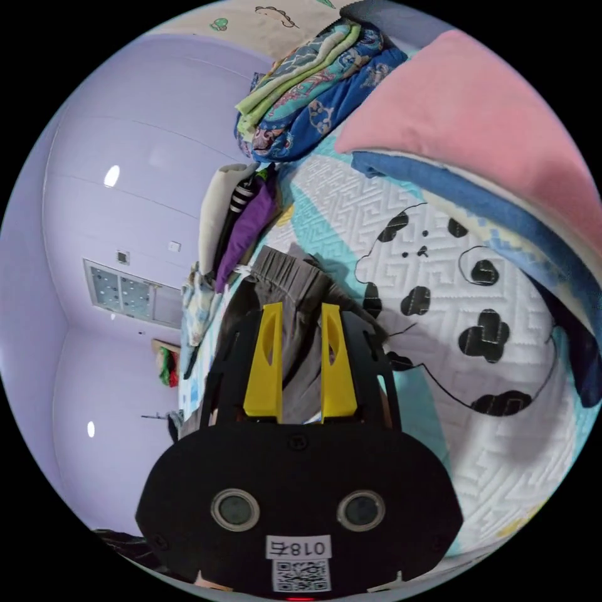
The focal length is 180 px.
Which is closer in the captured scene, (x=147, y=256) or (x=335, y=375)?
(x=335, y=375)

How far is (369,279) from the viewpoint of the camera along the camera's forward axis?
0.196 meters

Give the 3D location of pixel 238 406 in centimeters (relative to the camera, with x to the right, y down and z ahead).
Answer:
(-2.3, 3.8, 6.1)

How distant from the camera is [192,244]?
1.559 meters

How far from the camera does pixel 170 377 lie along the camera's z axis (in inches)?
89.85

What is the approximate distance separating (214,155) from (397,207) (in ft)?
5.288

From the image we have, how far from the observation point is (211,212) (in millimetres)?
435

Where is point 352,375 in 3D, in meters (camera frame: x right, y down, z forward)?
(0.023, 0.030, 0.072)

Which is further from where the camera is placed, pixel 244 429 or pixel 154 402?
pixel 154 402

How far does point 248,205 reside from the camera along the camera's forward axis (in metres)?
0.439

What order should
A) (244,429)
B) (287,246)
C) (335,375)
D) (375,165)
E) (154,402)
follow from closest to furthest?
(244,429) → (335,375) → (375,165) → (287,246) → (154,402)

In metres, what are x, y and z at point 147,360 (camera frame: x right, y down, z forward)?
(-2.607, 0.914, 2.323)

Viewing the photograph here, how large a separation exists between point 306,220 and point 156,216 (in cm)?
175.0

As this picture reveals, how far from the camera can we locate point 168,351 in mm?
2414

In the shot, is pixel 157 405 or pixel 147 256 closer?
pixel 147 256

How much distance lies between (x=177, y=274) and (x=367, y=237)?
7.110 feet

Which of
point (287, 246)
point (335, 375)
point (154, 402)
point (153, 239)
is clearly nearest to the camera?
point (335, 375)

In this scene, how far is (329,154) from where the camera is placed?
331 millimetres

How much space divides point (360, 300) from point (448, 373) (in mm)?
122

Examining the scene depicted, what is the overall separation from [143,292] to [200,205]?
4.570ft

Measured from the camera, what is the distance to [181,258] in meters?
1.625

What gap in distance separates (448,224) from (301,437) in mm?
210

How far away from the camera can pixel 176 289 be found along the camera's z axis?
6.240 ft
